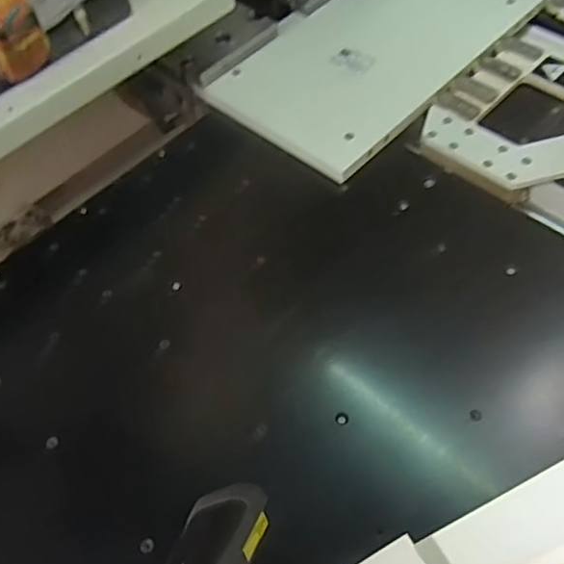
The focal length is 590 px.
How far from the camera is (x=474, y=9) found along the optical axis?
0.88 metres

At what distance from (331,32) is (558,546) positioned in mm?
715

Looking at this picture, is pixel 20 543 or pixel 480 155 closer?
pixel 20 543

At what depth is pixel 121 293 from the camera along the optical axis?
2.166 feet

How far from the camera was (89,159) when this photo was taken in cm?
105.1

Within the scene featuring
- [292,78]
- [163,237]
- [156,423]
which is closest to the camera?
[156,423]

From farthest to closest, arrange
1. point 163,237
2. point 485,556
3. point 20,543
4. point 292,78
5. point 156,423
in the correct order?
point 292,78, point 163,237, point 156,423, point 20,543, point 485,556

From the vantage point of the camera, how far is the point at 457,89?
0.79m

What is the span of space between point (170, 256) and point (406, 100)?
1.213 feet

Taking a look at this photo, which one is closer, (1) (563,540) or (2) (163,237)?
(1) (563,540)

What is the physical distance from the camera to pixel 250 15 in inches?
34.37

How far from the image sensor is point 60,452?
55.8 centimetres

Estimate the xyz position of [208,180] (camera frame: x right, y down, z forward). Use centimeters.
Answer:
(-8.9, -12.2, 74.2)

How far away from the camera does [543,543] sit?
434 mm

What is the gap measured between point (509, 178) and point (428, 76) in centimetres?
20.9

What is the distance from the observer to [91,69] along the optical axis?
0.67 metres

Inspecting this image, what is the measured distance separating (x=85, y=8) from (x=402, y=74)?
1.320 ft

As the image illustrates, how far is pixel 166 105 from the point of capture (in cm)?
94.7

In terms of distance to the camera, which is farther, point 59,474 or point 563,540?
point 59,474

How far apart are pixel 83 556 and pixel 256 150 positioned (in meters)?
0.51

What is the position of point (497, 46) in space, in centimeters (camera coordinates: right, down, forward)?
(29.9, -32.3, 83.7)

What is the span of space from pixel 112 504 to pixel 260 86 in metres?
0.55

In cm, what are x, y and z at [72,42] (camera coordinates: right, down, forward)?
(-23.1, -26.2, 69.6)
